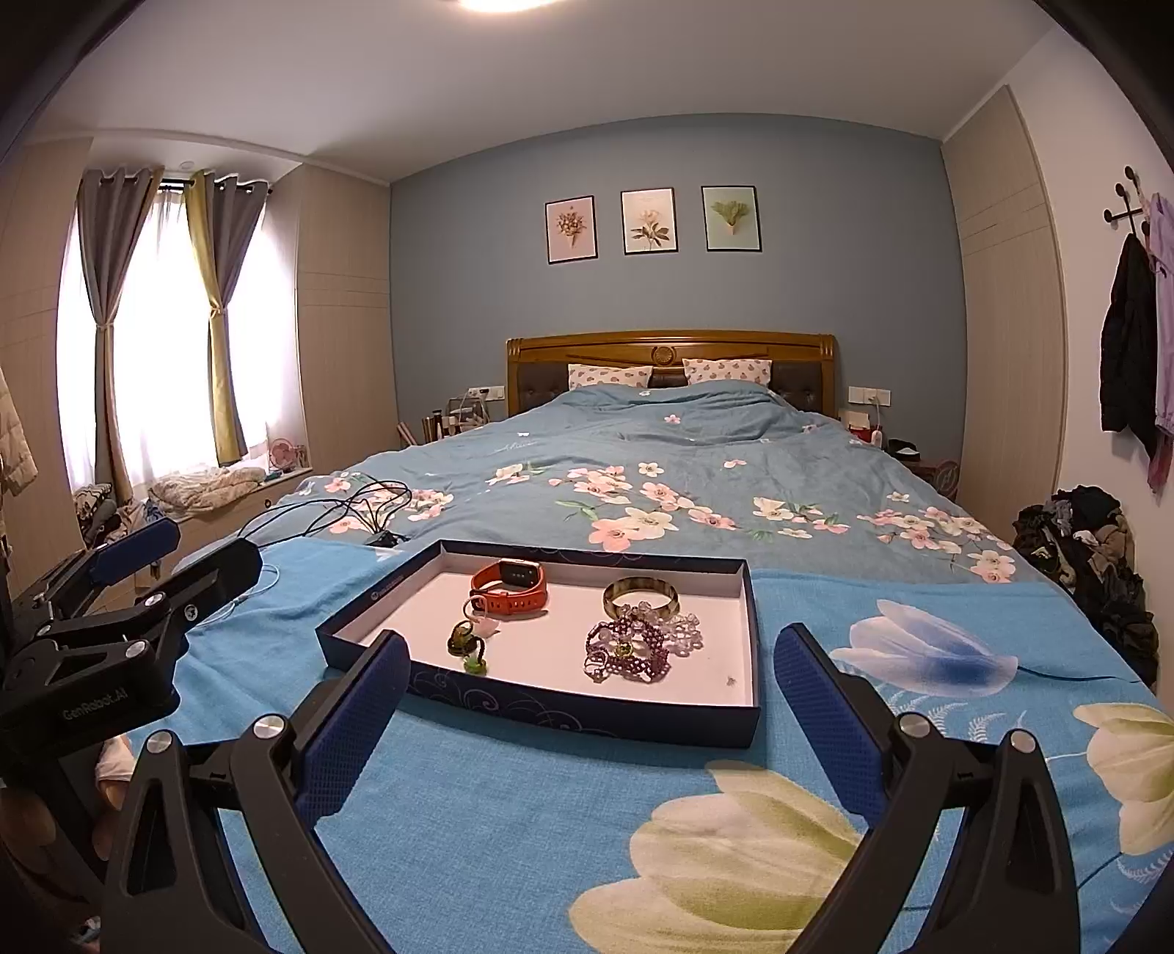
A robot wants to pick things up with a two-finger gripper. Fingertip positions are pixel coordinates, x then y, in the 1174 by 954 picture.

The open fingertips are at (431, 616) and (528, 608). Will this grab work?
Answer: No

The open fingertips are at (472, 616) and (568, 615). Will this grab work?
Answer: No

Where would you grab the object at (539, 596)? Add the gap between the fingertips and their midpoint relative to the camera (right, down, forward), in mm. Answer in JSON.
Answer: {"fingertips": [[460, 597], [557, 585]], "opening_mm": 86, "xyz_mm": [-70, 71, 381]}

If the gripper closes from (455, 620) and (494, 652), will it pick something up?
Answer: Yes

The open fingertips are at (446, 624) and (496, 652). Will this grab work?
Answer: Yes

